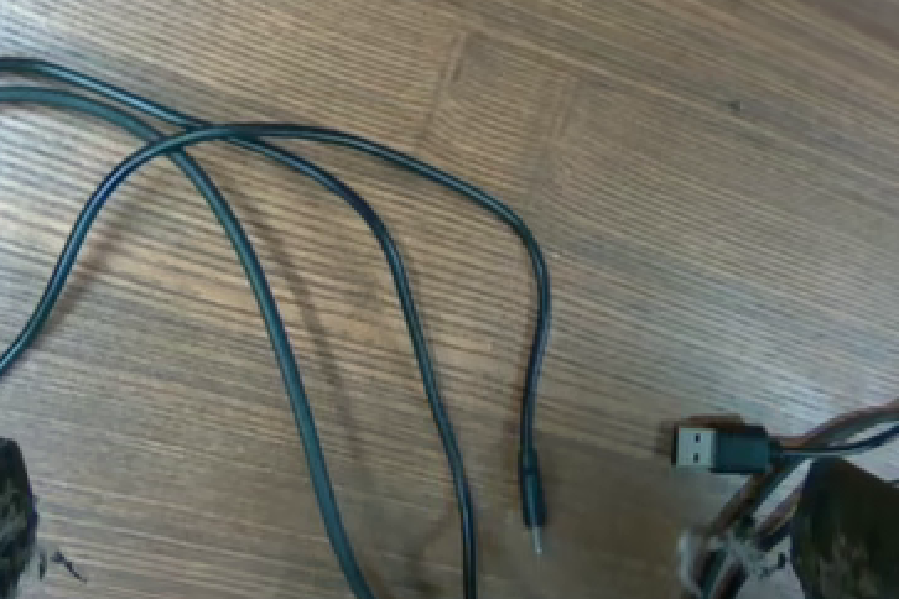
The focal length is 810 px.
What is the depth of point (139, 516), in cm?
21.1
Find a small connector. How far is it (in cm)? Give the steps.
Position in the image: (734, 449)
Edge pixels: (674, 450), (776, 450)
Size in pixels = 776 - 674 = 102 px
Physical size ≈ 3.2 cm
Depth = focal length × physical size / size in pixels = 810 × 3.2 / 102 = 25.4 cm
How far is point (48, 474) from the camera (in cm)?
20.5
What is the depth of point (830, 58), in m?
0.260
